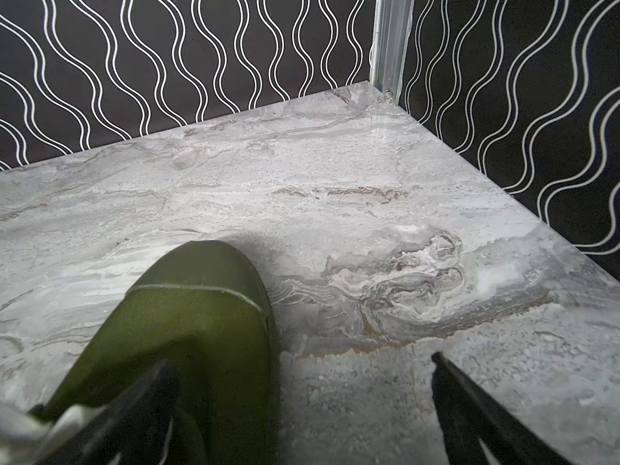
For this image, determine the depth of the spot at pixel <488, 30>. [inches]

I'd estimate 9.8 inches.

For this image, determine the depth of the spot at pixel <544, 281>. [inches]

I'd estimate 6.9 inches.

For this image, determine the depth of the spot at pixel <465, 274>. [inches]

I'd estimate 7.2 inches.

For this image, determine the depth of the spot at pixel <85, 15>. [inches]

I'd estimate 11.4 inches.

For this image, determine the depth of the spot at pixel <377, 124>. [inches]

I'd estimate 12.4 inches.

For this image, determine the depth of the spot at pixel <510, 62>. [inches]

I'd estimate 9.3 inches.

